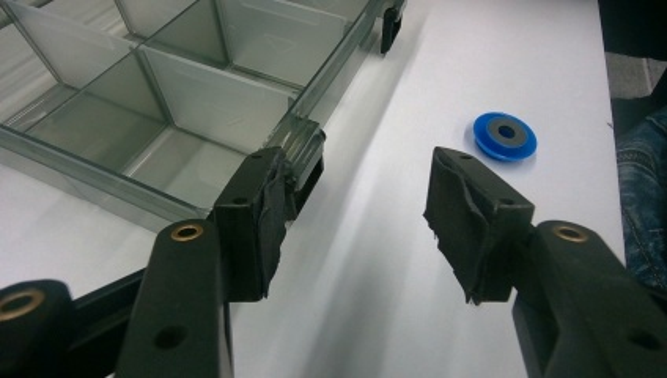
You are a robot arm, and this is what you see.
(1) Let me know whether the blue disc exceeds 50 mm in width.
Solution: no
